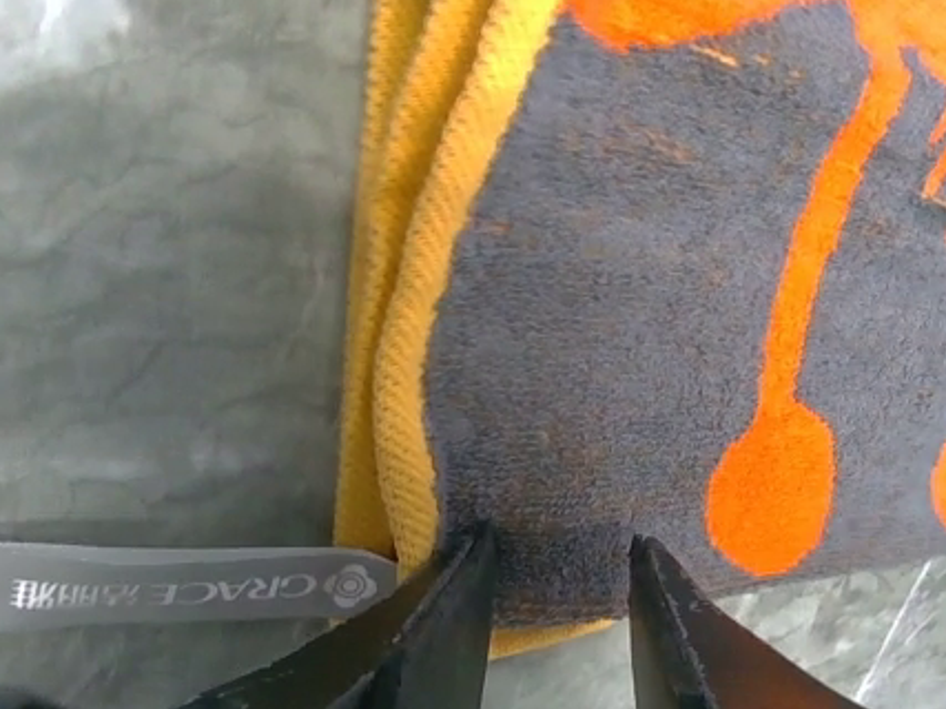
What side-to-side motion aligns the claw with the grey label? 5.3 cm to the left.
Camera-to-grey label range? 12.3 cm.
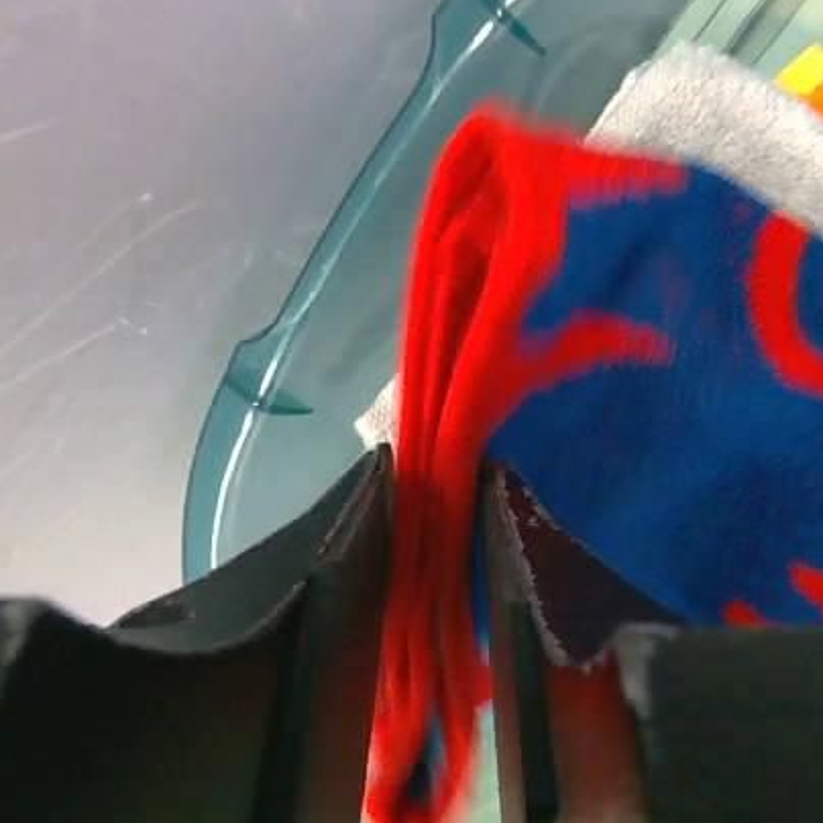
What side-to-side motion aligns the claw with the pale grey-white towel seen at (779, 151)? 6.9 cm to the right.
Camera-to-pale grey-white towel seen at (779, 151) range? 16.3 cm.
